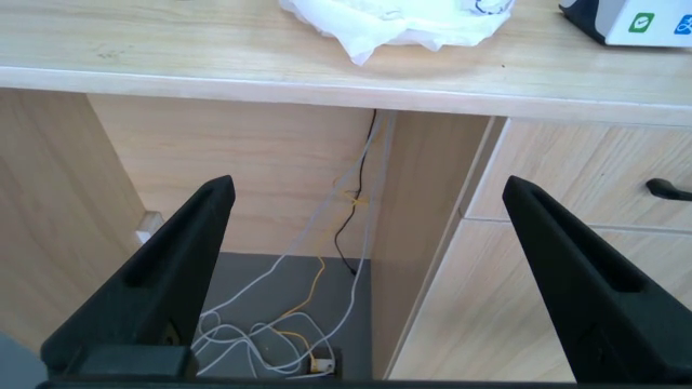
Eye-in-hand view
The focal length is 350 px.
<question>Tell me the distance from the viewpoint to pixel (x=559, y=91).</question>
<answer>about 11.1 in</answer>
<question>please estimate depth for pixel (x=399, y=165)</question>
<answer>about 29.9 in</answer>
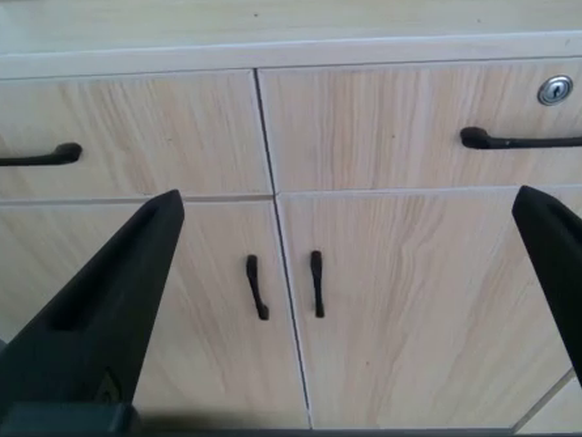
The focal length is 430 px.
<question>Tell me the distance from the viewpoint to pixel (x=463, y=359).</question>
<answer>about 28.4 in</answer>
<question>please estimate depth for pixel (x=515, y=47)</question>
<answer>about 11.7 in</answer>
